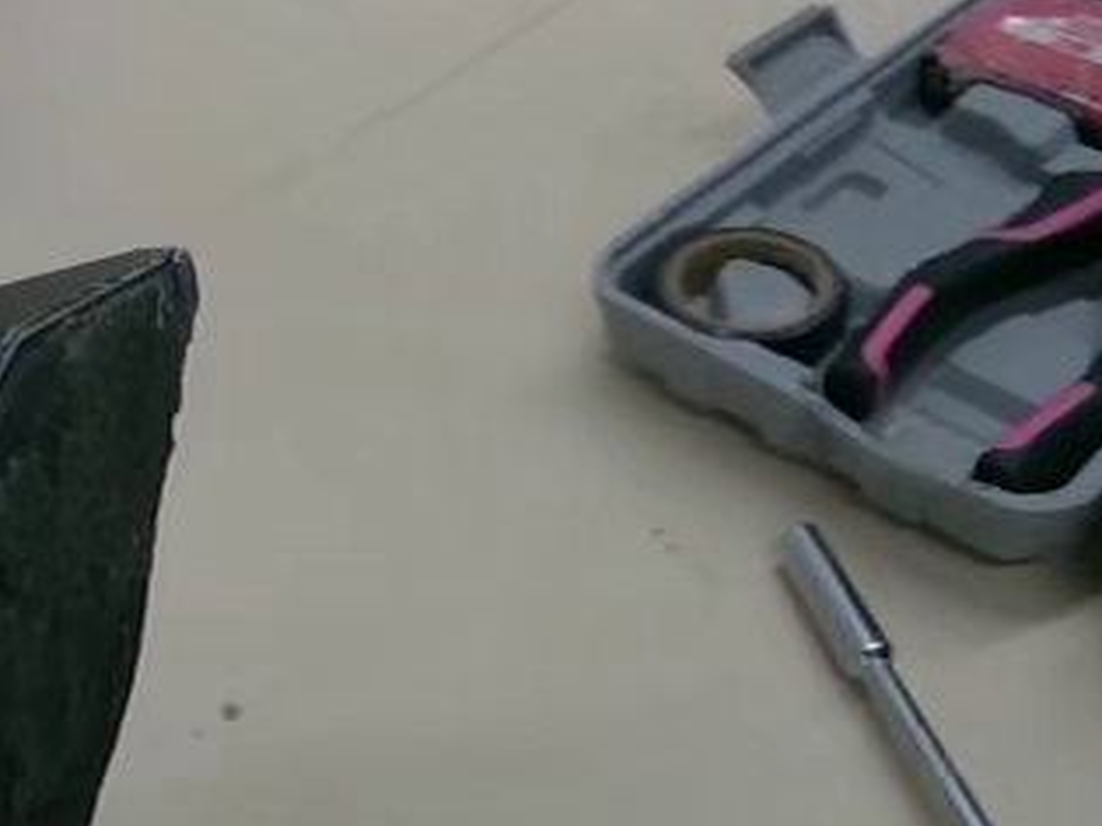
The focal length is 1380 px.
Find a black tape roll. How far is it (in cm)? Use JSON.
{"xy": [697, 260], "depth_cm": 31.5}
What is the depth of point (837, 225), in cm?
33.4
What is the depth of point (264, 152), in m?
0.389
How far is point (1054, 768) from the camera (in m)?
0.228
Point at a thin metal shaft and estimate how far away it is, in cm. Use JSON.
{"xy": [823, 586], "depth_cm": 25.2}
